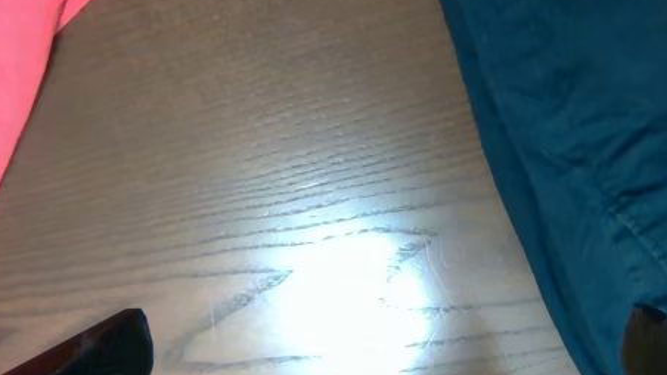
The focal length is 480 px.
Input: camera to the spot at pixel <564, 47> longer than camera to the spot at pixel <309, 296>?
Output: no
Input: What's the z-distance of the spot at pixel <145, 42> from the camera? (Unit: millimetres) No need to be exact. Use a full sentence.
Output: Measured from the camera, the spot at pixel <145, 42> is 266mm away.
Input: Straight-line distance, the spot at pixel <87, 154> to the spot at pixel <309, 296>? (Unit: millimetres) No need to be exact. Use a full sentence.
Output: The spot at pixel <87, 154> and the spot at pixel <309, 296> sit about 153mm from each other.
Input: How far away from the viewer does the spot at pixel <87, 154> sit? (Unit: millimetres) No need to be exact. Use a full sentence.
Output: From the viewpoint of this photo, the spot at pixel <87, 154> is 291mm away.
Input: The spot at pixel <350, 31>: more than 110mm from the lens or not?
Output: yes
